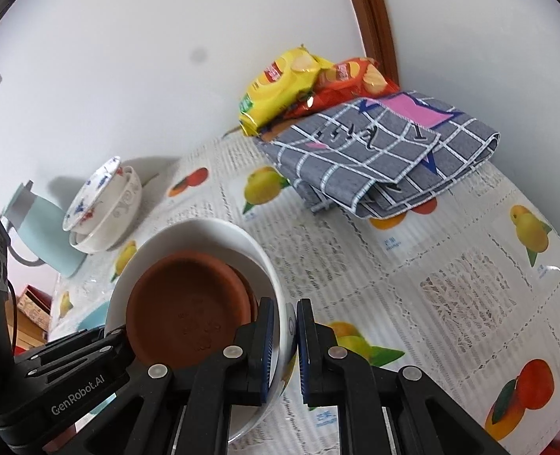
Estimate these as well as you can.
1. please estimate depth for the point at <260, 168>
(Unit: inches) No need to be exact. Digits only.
14
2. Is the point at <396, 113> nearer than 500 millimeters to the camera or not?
yep
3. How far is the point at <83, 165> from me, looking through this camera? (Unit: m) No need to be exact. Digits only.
0.40
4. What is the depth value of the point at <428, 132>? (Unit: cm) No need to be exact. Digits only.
25
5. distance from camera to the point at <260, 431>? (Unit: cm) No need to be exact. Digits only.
15
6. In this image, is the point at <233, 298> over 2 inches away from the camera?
yep
